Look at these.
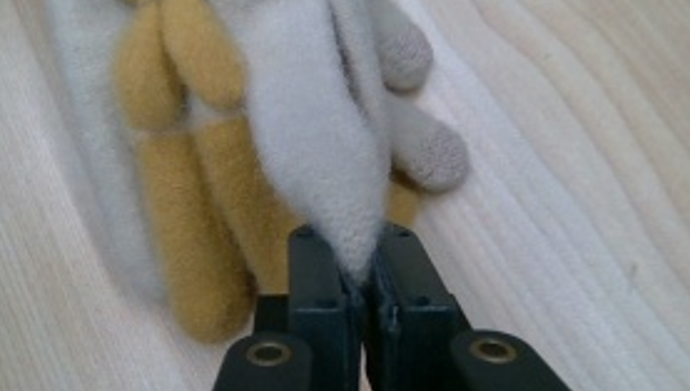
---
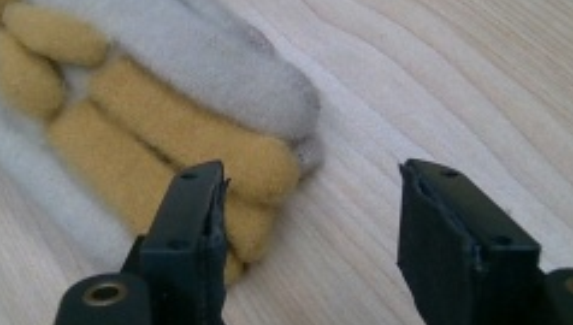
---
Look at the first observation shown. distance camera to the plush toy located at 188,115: 5 in.
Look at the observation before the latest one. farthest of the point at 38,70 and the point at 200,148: The point at 38,70.
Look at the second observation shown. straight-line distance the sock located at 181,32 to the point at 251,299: 3 in.
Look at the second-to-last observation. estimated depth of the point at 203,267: 6 in.
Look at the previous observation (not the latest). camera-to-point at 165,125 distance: 6 in.
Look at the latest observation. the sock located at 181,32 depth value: 6 in.
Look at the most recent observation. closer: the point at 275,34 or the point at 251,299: The point at 251,299.
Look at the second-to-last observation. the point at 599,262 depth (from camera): 7 in.
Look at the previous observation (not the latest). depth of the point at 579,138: 7 in.
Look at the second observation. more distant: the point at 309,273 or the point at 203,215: The point at 309,273.
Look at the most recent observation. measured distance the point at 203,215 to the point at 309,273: 3 in.
